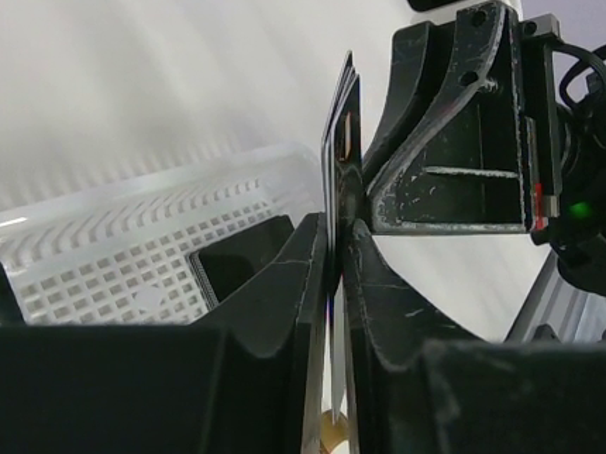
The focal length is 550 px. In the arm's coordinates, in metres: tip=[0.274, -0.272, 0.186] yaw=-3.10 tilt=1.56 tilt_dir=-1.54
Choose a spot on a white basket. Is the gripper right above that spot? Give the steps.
White basket: at (97, 255)
Going straight down, the gripper lands at: (77, 375)
Offset right in the picture ~ -0.008 m (as if seen from straight overhead; perspective puts the point's pixel right of the landing spot)
Offset up in the picture ~ 0.057 m
Picture right, in the arm's axes = (cos(yaw), sin(yaw)) = (cos(-3.10), sin(-3.10)) = (-0.999, -0.042)
Picture up, in the arm's axes = (-sin(yaw), cos(yaw)) = (0.042, -0.999)
Move = offset right * picture right + offset up * picture up = -0.008 * (-0.999, -0.042) + 0.057 * (0.042, -0.999) = (0.010, -0.057) m
Goal = tip + move = (0.274, -0.272) + (0.010, -0.057) = (0.284, -0.329) m
Distance to move = sqrt(0.010**2 + (-0.057)**2) = 0.058 m
Lined up (within 0.02 m)? 0.058 >= 0.02, so no
